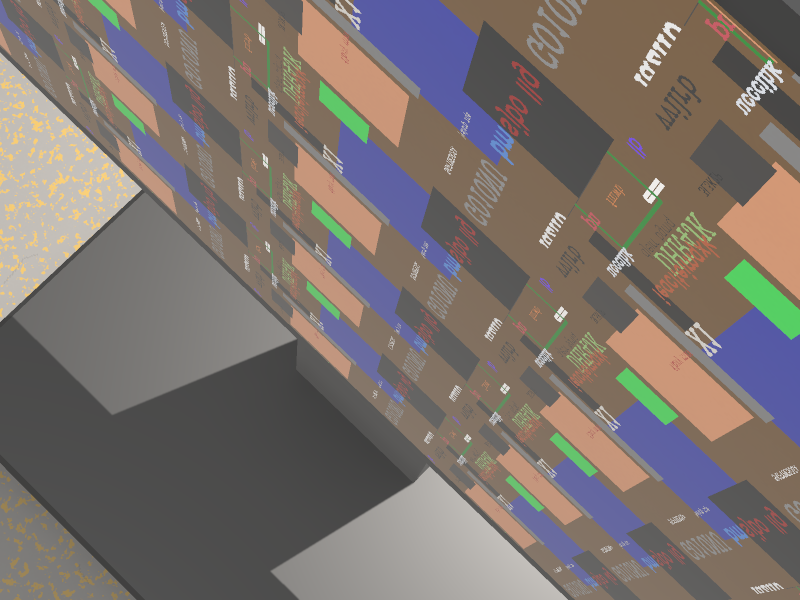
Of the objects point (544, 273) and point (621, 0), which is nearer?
point (621, 0)

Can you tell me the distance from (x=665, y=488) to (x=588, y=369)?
32 millimetres

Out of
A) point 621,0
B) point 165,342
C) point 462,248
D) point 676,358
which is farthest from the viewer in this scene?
point 165,342

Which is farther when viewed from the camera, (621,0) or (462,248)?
(462,248)

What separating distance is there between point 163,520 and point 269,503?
1.38 inches

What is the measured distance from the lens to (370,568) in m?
0.541

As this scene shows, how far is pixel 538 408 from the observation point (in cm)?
30.1

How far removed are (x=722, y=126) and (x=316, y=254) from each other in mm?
190

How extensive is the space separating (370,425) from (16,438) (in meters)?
0.119

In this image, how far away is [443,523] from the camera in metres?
0.546

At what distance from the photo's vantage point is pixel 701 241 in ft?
0.611

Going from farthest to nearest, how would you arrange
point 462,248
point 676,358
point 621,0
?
point 462,248, point 676,358, point 621,0

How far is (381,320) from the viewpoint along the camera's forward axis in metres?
0.345

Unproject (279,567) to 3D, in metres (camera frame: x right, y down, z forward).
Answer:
(-0.040, 0.088, 0.539)

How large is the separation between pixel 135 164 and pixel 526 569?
0.670 feet

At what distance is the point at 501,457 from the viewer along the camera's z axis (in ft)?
1.174

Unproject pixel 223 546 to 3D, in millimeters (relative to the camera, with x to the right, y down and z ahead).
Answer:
(-58, 81, 539)

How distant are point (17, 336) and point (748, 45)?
43.6 cm

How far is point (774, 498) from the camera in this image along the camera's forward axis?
236 mm

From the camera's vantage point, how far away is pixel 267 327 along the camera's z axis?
0.557 meters

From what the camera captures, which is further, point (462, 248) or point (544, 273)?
point (462, 248)

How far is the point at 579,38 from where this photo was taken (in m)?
0.170

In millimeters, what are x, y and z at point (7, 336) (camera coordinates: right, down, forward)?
(-131, 12, 550)
